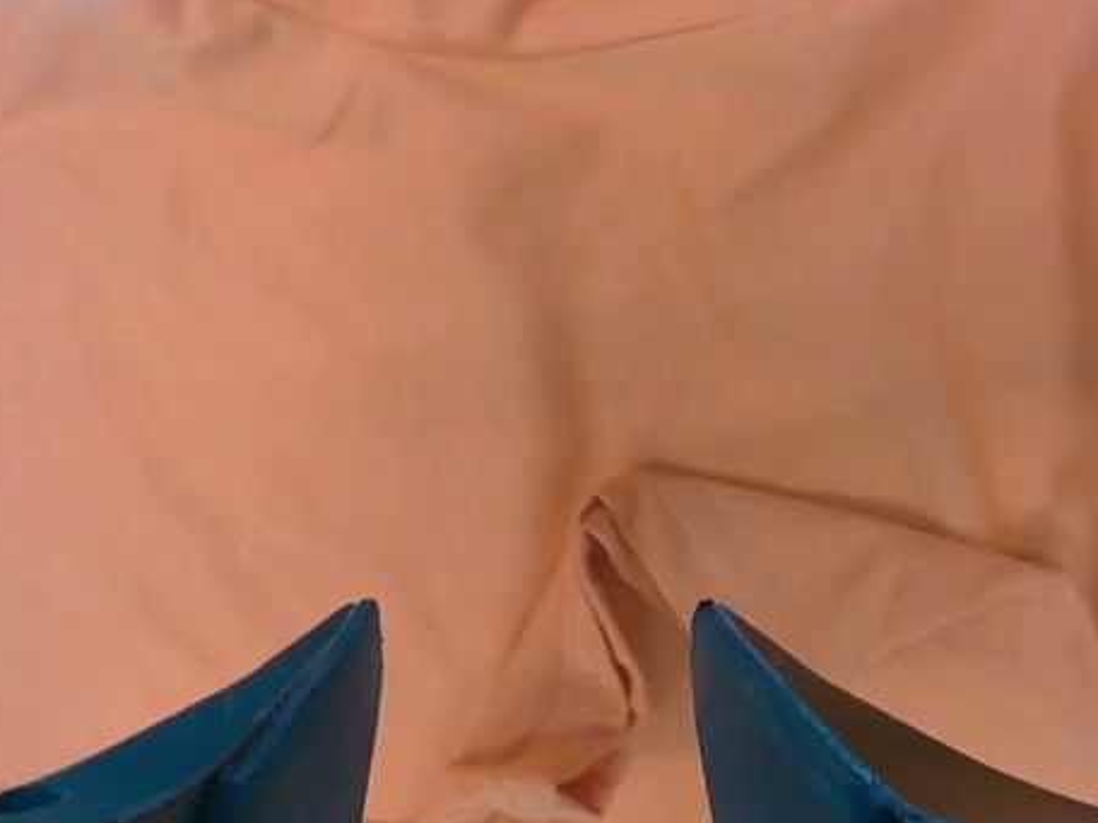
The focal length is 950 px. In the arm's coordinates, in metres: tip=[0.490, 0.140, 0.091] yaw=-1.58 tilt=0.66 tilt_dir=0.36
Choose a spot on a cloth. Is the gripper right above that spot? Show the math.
Cloth: at (540, 285)
Where the gripper would land: (623, 504)
Error right in the picture ≈ -0.019 m
Error up in the picture ≈ 0.050 m
Picture right, in the arm's axes = (cos(yaw), sin(yaw)) = (cos(-1.58), sin(-1.58)) = (-0.009, -1.000)
Picture up, in the arm's axes = (-sin(yaw), cos(yaw)) = (1.000, -0.009)
Move = error right × picture right + error up × picture up = -0.019 × (-0.009, -1.000) + 0.050 × (1.000, -0.009) = (0.050, 0.019) m
New position = tip + move = (0.490, 0.140) + (0.050, 0.019) = (0.540, 0.159) m
Length of the move = √(0.050² + 0.019²) = 0.053 m
Lined up (within 0.02 m)? 0.053 ≥ 0.02, so no
